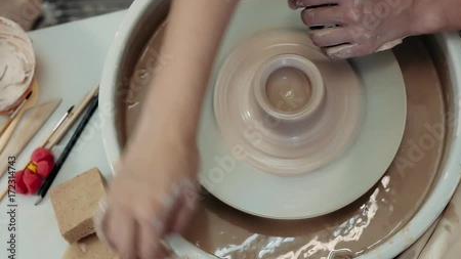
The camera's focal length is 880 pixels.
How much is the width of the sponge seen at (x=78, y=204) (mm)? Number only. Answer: 66
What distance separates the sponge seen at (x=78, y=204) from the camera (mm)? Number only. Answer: 1197
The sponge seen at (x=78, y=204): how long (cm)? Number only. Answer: 10.5
